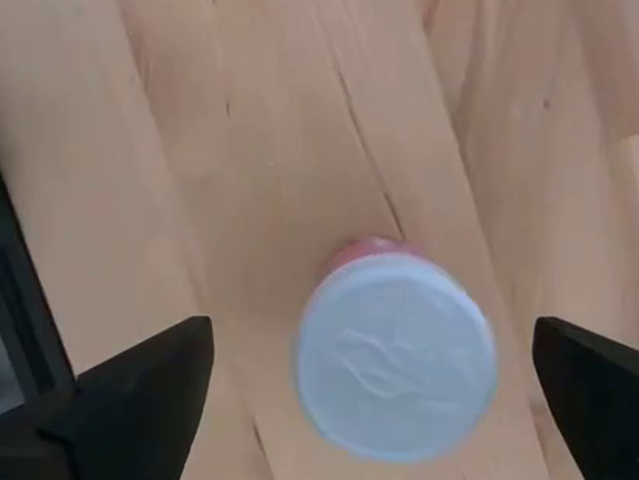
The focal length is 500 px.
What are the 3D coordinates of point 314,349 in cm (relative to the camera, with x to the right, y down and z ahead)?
(-0.1, 2.0, 9.1)

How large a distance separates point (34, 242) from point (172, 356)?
4.63 inches

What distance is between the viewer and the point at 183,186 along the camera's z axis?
170mm

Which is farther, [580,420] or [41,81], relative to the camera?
[41,81]

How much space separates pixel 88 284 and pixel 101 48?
3.10 inches

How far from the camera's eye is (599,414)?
0.275ft

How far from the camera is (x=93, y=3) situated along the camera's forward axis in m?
0.17

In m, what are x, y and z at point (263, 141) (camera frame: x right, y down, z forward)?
(-0.018, -0.032, 0.167)

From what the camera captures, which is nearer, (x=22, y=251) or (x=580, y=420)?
(x=580, y=420)

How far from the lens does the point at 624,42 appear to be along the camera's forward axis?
0.16 metres

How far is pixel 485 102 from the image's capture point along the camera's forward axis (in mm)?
161

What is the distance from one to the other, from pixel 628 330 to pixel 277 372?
0.389 feet

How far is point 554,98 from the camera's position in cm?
15.9

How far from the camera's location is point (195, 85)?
167mm

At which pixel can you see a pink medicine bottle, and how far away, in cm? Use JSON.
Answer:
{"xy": [393, 361], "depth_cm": 9.0}

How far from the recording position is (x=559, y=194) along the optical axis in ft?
0.53

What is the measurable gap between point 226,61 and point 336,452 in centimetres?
13.7
